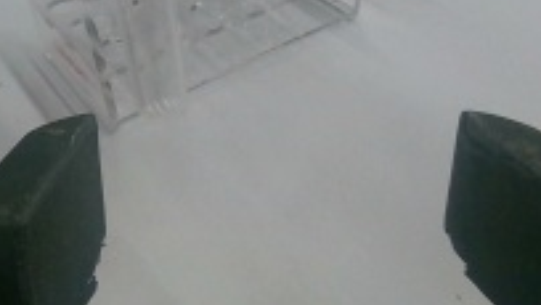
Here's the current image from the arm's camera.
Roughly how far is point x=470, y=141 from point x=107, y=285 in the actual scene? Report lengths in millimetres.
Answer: 150 mm
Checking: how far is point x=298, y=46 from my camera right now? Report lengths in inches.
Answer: 12.1 in
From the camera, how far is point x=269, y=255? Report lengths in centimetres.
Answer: 21.4 cm
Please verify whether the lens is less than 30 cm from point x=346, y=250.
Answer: Yes
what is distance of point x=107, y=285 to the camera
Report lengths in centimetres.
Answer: 20.4 cm
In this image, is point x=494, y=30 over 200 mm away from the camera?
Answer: Yes
